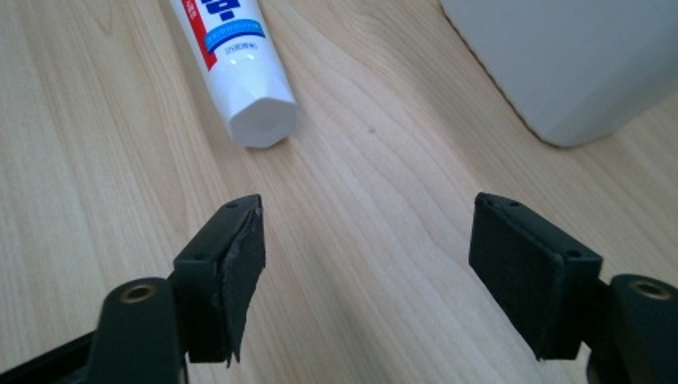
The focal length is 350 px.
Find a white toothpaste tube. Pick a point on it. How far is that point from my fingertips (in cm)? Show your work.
Where the fingertips would meet: at (365, 212), depth ≈ 11.2 cm
White toothpaste tube: at (223, 23), depth ≈ 17.6 cm
Ahead = object depth − fingertip depth = 17.6 − 11.2 = 6.4 cm
Right of the fingertips ≈ -6.7 cm
Down from the fingertips ≈ -9.2 cm
Total distance = √(ahead² + right² + down²) = √(6.4² + (-6.7)² + (-9.2)²) = 13.1 cm
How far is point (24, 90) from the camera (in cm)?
19.1
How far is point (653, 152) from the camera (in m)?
0.211
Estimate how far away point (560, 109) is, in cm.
18.4
